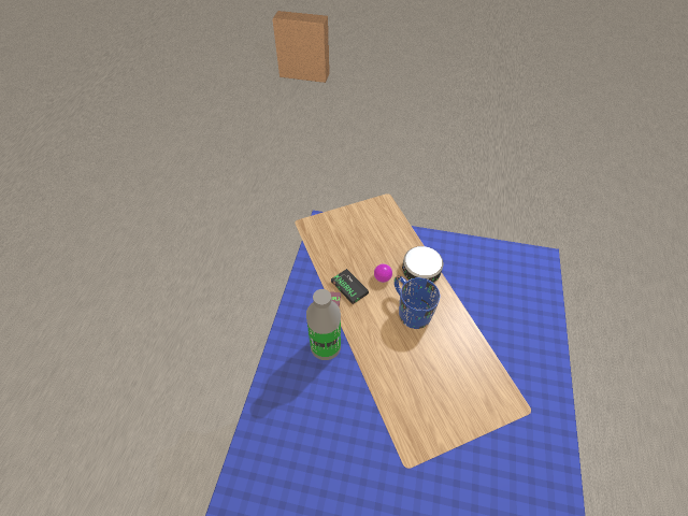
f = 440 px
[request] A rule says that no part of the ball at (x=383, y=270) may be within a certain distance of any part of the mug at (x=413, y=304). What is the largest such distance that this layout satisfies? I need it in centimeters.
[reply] 2.1
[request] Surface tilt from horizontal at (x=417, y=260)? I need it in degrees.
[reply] 0
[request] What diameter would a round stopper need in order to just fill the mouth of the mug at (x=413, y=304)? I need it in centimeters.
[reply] 7.3
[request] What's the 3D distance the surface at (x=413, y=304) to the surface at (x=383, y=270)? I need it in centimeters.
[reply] 9.4
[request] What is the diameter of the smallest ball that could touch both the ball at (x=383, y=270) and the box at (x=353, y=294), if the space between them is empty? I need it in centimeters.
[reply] 3.0
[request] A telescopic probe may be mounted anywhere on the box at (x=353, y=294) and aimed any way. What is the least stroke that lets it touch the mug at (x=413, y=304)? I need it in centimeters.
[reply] 5.5
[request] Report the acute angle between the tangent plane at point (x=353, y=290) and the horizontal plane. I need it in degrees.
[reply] 1
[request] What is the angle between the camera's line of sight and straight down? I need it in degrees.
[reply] 37
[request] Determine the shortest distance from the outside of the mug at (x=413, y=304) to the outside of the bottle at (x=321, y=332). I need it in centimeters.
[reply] 12.8
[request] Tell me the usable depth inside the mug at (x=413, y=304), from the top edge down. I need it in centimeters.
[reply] 7.2
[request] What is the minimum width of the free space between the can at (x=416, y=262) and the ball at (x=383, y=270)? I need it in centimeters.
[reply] 2.7
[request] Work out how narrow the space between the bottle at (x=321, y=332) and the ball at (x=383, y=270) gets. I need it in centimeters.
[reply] 14.9
